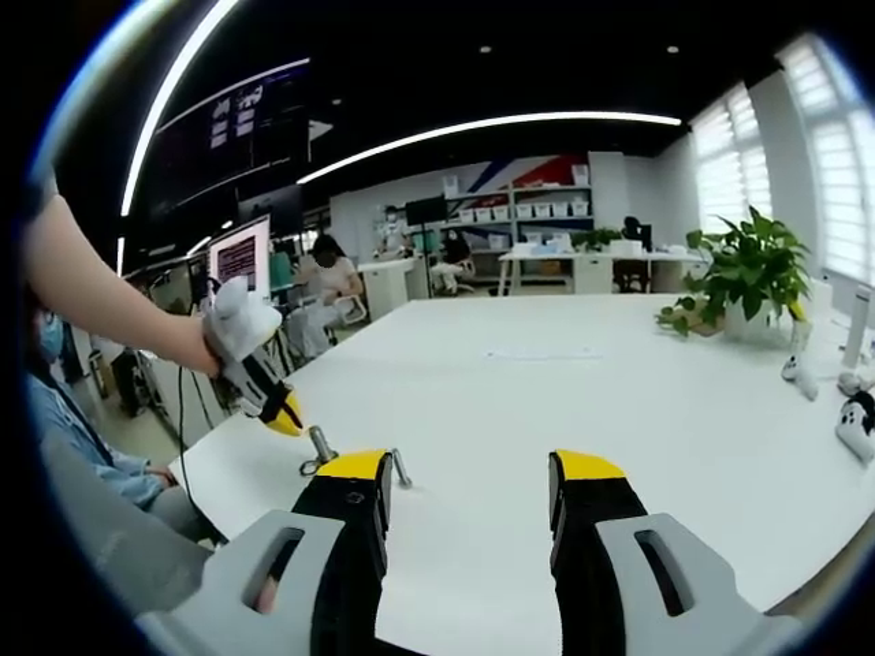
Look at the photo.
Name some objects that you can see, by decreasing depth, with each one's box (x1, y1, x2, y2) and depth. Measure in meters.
1. white storage bin: [488, 234, 510, 250], 5.606 m
2. white storage bin: [443, 175, 459, 198], 5.511 m
3. white storage bin: [515, 204, 533, 219], 5.253 m
4. white storage bin: [535, 202, 551, 219], 5.139 m
5. white storage bin: [571, 200, 589, 217], 4.857 m
6. white storage bin: [571, 164, 589, 187], 4.633 m
7. computer monitor: [405, 197, 447, 227], 4.102 m
8. white desk: [358, 257, 429, 320], 3.763 m
9. green potted plant: [571, 228, 621, 251], 3.170 m
10. white desk: [498, 251, 707, 297], 2.849 m
11. computer monitor: [208, 219, 271, 301], 0.644 m

